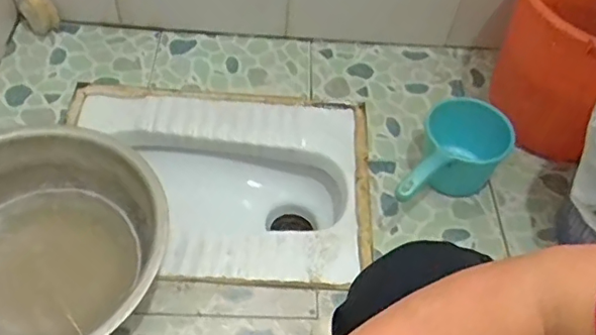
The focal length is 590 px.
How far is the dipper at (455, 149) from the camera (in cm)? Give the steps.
Edge pixels: (396, 198), (508, 119)
Actual span: about 21.5 cm
Span in the image = sqrt((508 - 396)^2 + (198 - 119)^2) = 137 px
Distance from the camera = focal length * actual span / span in the image = 590 * 21.5 / 137 = 92.6 cm
